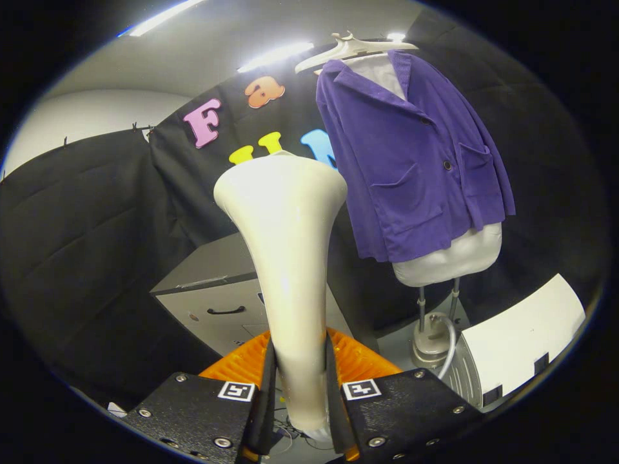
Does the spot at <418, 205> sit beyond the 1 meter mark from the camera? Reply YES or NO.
NO
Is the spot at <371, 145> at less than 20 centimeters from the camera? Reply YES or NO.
NO
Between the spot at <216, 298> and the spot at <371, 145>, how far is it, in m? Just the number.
0.482
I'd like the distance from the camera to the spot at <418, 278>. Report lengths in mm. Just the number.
518
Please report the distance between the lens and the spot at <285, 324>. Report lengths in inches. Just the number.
4.4
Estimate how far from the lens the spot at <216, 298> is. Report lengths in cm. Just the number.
34.0
